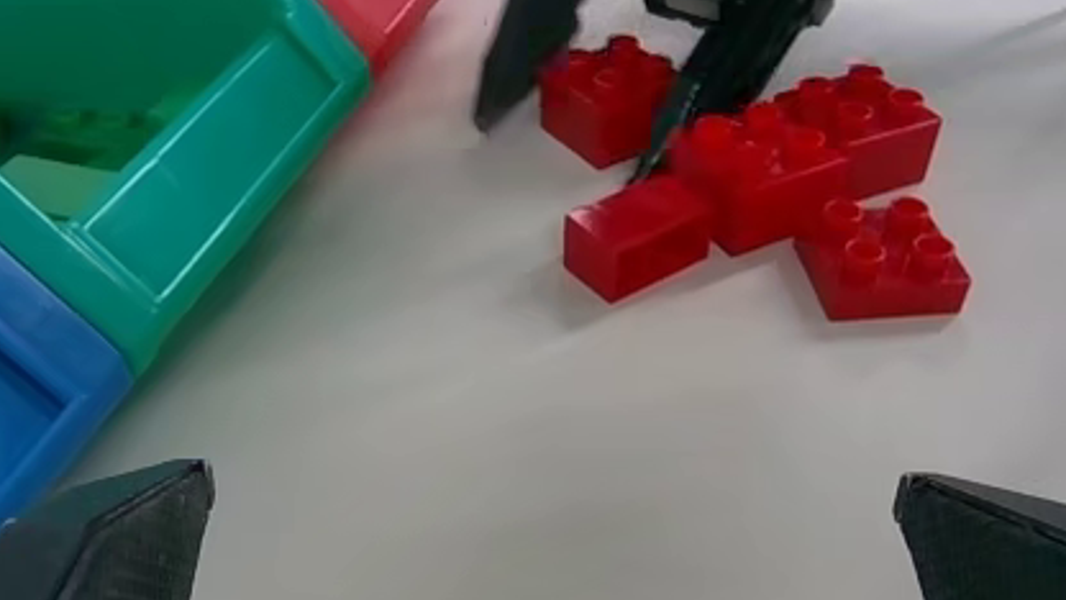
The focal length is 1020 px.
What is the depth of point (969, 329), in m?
0.22
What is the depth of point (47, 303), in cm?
17.6
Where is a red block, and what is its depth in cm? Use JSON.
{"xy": [877, 262], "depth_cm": 22.6}
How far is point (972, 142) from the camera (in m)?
0.27
